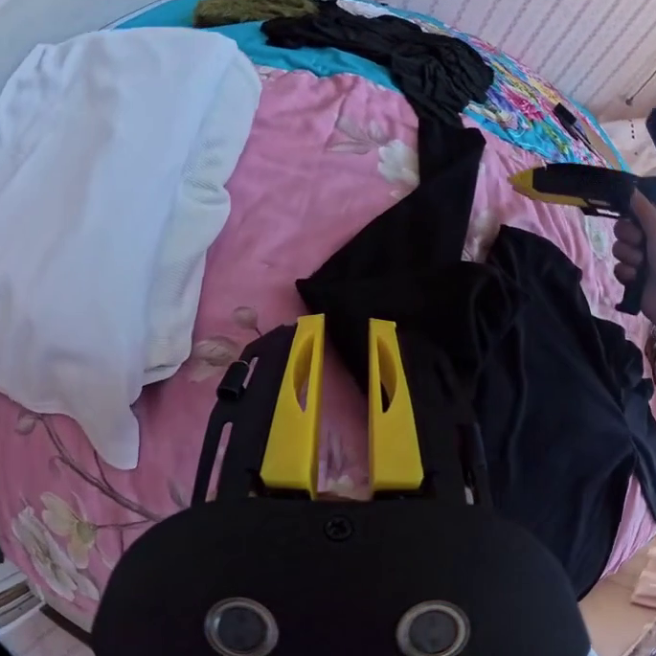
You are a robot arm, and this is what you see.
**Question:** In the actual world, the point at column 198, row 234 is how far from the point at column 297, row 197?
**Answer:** Approximately 118 millimeters.

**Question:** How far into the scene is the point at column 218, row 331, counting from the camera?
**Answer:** Approximately 216 millimeters.

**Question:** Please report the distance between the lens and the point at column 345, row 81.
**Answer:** Approximately 341 millimeters.

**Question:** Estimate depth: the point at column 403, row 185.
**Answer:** Approximately 292 millimeters.

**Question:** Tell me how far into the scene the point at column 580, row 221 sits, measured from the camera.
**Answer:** Approximately 345 millimeters.

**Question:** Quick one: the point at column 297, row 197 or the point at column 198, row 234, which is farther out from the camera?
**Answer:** The point at column 297, row 197.

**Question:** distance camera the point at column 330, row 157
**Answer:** Approximately 281 millimeters.

